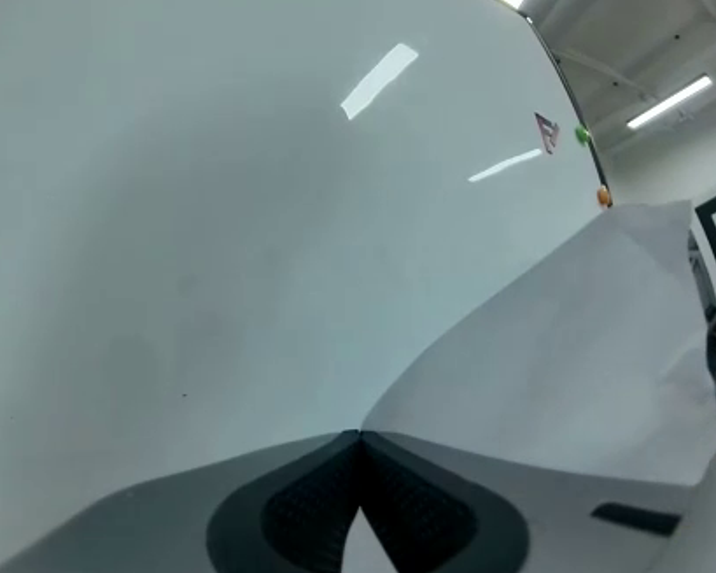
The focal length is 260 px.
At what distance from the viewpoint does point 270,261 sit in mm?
142

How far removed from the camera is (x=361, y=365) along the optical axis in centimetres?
15.3

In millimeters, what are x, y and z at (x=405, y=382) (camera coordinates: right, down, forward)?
(30, 61, 160)

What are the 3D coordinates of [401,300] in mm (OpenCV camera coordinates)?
(28, 9, 167)

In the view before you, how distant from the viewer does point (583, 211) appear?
0.275 metres

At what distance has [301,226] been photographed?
0.150 m

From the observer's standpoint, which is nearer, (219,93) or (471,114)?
(219,93)

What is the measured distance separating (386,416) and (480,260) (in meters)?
0.135

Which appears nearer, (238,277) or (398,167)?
(238,277)

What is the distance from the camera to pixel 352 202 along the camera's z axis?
0.163m

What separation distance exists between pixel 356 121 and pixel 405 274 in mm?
112

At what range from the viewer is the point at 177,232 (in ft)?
0.413

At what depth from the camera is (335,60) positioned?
17.1cm

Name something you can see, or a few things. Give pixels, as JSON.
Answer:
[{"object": "sheet", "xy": [589, 363]}]

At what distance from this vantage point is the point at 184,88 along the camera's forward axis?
0.433 feet

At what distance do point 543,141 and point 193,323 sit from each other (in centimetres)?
38.7

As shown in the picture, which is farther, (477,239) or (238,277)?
(477,239)

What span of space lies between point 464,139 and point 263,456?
0.279 m
